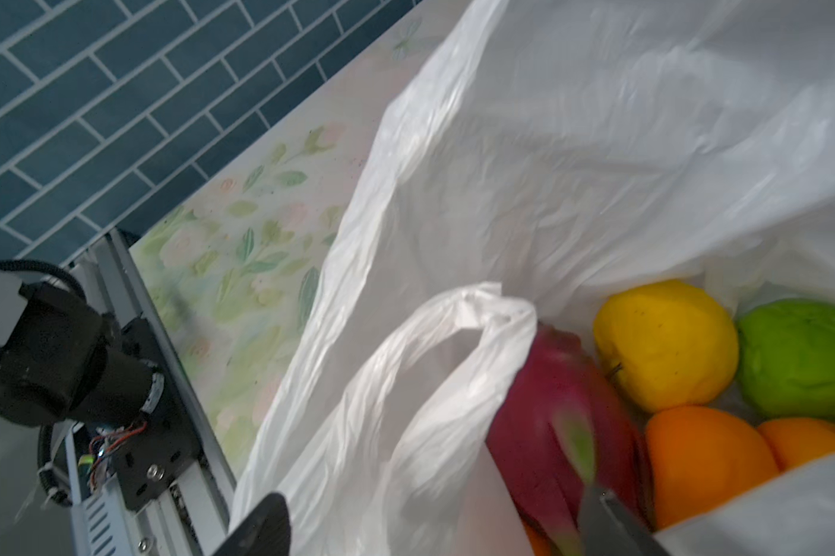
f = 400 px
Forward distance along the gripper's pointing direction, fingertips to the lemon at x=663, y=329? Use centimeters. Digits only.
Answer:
12.5
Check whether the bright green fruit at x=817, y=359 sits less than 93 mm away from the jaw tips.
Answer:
No.
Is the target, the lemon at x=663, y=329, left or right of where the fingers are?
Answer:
right
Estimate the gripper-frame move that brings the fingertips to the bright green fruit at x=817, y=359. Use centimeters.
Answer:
right by 20.0; down by 3.7; forward by 10.2
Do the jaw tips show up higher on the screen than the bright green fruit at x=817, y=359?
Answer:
No.
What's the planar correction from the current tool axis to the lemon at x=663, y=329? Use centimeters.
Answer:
right by 13.3; down by 3.6
